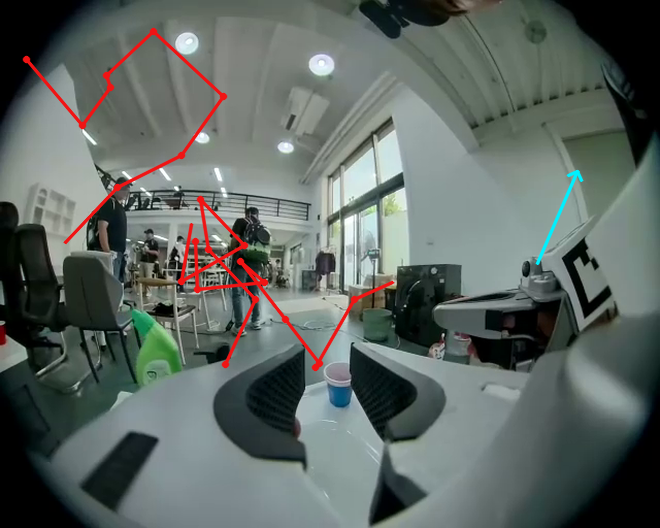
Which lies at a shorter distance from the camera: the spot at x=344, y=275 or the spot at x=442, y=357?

the spot at x=442, y=357

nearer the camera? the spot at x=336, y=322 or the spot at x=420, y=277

the spot at x=420, y=277

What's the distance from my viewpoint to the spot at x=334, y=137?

about 3.84 m

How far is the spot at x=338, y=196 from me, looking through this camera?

about 5.05 m

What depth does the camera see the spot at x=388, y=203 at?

about 3.18 m

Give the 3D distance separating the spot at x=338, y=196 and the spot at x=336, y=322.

about 4.28 m

